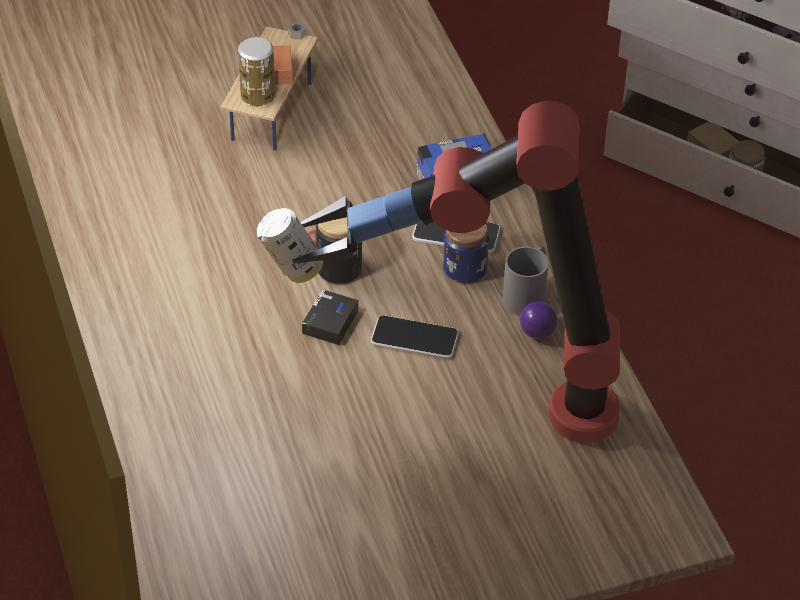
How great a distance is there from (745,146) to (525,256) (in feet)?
5.334

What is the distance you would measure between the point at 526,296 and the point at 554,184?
597 mm

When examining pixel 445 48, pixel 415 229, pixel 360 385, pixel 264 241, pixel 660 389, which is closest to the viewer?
pixel 264 241

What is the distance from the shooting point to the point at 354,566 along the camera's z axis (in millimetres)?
3219

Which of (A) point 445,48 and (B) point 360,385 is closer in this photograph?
(B) point 360,385

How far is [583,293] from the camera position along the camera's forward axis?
3.178 metres

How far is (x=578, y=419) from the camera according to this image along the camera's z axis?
133.57 inches

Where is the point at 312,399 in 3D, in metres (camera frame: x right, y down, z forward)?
(-0.150, 0.171, 3.460)

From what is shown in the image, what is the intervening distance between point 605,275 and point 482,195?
1924 mm

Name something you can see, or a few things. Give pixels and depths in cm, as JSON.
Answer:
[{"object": "can", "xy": [256, 71], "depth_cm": 375.8}, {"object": "jar", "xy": [288, 244], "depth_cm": 315.0}]

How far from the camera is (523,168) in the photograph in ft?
9.756

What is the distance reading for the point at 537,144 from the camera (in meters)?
2.943

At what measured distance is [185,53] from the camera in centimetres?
409.3

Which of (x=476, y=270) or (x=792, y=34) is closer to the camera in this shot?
(x=476, y=270)

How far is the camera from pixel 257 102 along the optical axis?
3.814 metres

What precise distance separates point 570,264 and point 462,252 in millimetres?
490

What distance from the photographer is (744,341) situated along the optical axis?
4.808 meters

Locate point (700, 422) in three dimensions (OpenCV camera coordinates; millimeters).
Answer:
(691, 282, 4631)
